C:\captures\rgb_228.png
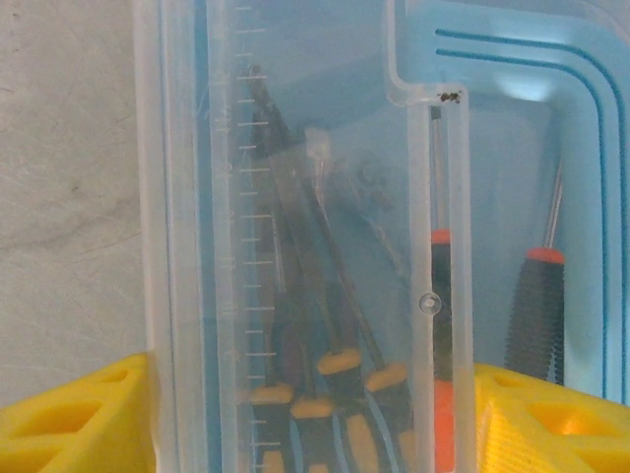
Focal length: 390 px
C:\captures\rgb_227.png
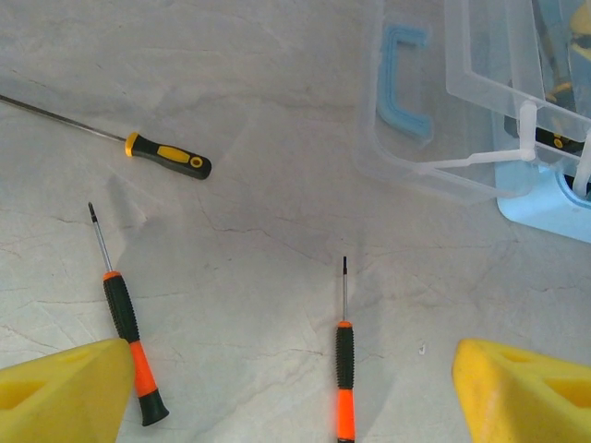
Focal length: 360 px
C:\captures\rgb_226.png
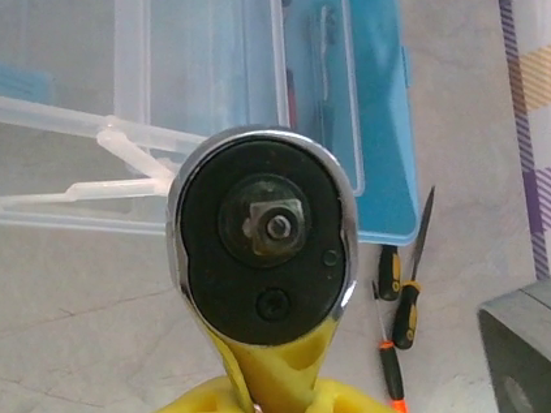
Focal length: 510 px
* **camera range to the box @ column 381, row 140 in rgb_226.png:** 37.8 cm
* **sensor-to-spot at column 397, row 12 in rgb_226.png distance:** 38.4 cm
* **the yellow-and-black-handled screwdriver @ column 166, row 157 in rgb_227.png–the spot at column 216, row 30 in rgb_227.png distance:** 13.9 cm
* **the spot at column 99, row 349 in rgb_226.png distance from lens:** 26.7 cm
